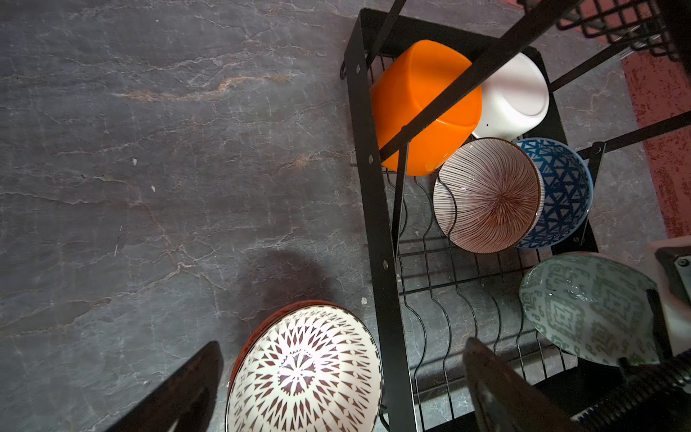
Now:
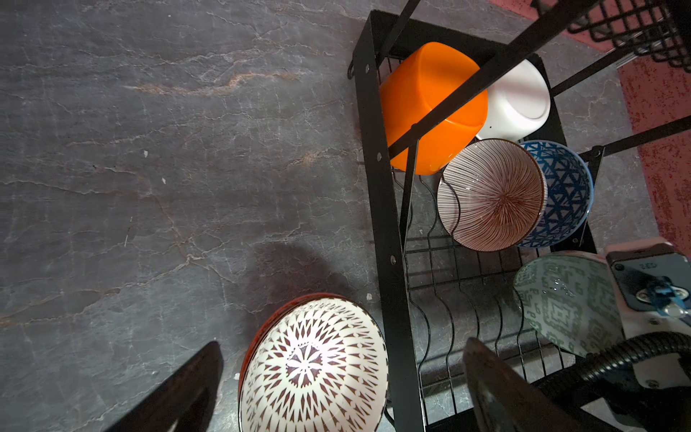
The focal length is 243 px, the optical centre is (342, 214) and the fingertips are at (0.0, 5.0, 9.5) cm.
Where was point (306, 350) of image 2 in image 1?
[299, 357]
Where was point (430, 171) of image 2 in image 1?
[425, 172]
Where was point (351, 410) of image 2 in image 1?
[344, 418]
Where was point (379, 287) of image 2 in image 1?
[373, 291]
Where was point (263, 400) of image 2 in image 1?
[253, 410]
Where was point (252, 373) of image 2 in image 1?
[240, 383]
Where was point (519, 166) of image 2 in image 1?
[515, 166]
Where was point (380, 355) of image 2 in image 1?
[373, 363]
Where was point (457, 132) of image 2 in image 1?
[450, 132]
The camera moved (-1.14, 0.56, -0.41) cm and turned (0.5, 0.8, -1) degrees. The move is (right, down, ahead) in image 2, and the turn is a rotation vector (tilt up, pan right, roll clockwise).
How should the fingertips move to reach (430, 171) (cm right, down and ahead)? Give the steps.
In image 1: (425, 172)
Lens distortion: small
With the camera's turn undone = (425, 172) rotated by (-0.5, -0.8, 1) degrees = (422, 176)
Disparity in x = 422 - 430 = -8 px, too small to triangulate
Depth ≈ 28.6 cm
Right of the camera ≈ 10.3 cm
Down from the camera ≈ -4.7 cm
From the fingertips = (right, down, depth) - fingertips = (10.3, -4.7, 28.6) - (0.0, 5.0, 9.5) = (10.3, -9.7, 19.1) cm
Between the fingers? no
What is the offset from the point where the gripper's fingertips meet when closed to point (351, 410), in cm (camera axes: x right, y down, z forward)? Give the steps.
In image 1: (344, 418)
Lens distortion: small
With the camera's turn undone = (344, 418) rotated by (-0.5, -0.8, 1) degrees = (337, 422)
Disparity in x = 337 - 351 = -14 px
Pixels from centre = 337 - 342 = -5 px
Depth = (focal length · move right - pixels from centre · move ahead) / disparity = (243 · (-1.14) - (-5) · (-0.41)) / (-14) = (-277.02 - 2.05) / (-14) = -279.07 / (-14) = 19.9 cm
Right of the camera ≈ 0.7 cm
Down from the camera ≈ 15.0 cm
From the fingertips = (right, down, depth) - fingertips = (0.7, 15.0, 19.9) - (0.0, 5.0, 9.5) = (0.7, 10.0, 10.4) cm
Between the fingers? no
